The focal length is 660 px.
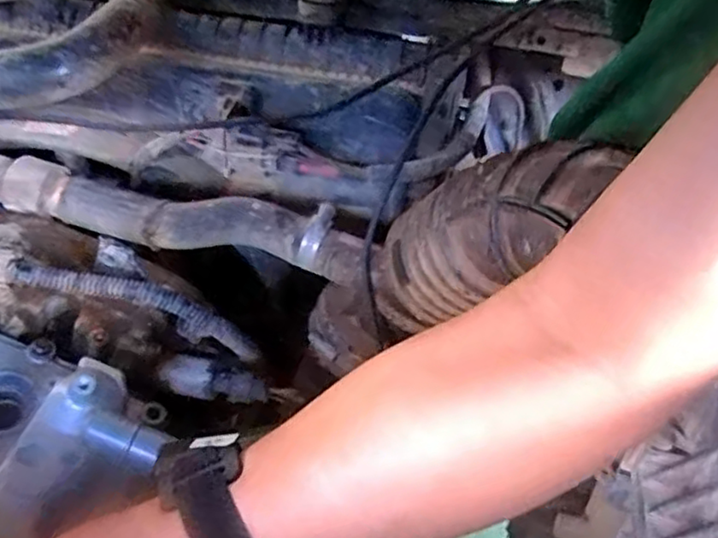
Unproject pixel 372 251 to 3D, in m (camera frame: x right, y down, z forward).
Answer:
(0.009, -0.012, 0.465)

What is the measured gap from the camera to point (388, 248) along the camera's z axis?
43.2 centimetres

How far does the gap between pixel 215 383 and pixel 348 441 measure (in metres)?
0.19

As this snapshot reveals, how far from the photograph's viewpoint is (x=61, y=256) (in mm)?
448

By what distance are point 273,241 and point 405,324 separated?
11.2 cm

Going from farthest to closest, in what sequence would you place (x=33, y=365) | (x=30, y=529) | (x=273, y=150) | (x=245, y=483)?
1. (x=273, y=150)
2. (x=33, y=365)
3. (x=30, y=529)
4. (x=245, y=483)

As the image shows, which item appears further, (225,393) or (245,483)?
(225,393)

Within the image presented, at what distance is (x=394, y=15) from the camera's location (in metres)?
0.53

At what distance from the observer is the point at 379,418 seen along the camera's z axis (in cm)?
25.1

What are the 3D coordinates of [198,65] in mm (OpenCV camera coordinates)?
(-136, -173, 549)

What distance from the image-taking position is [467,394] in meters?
0.24

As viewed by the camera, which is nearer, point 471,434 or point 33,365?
point 471,434

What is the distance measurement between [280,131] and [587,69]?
0.819ft

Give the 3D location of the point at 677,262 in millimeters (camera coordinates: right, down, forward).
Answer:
(96, -2, 204)

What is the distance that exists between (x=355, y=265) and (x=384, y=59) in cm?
18.4

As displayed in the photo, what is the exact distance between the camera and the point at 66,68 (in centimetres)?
46.3

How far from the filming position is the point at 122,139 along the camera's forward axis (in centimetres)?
54.5

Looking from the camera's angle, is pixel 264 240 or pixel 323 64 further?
pixel 323 64

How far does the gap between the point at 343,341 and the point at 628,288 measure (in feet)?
0.94

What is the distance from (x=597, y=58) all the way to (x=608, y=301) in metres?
0.37

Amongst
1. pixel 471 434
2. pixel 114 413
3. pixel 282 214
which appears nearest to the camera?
pixel 471 434

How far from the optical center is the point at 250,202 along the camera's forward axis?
0.47 metres

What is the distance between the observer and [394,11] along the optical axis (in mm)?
532
